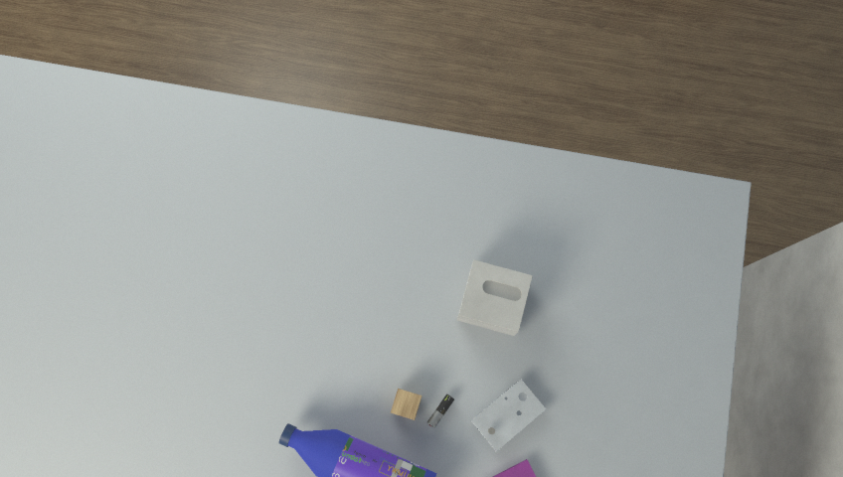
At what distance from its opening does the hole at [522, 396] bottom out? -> About 0.3 cm
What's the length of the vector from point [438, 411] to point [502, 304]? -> About 18.0 cm
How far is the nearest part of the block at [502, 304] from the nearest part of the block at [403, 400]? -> About 12.2 cm
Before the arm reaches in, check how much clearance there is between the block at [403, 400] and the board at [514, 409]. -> About 7.7 cm
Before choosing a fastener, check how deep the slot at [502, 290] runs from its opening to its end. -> About 0.6 cm
